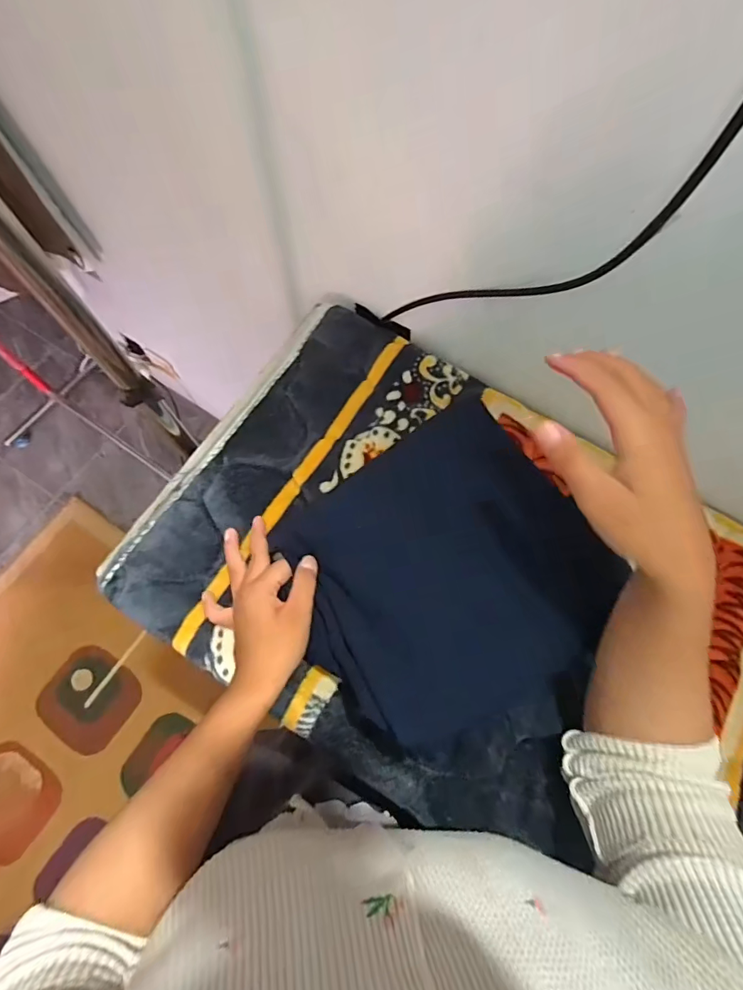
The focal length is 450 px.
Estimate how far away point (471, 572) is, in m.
0.360
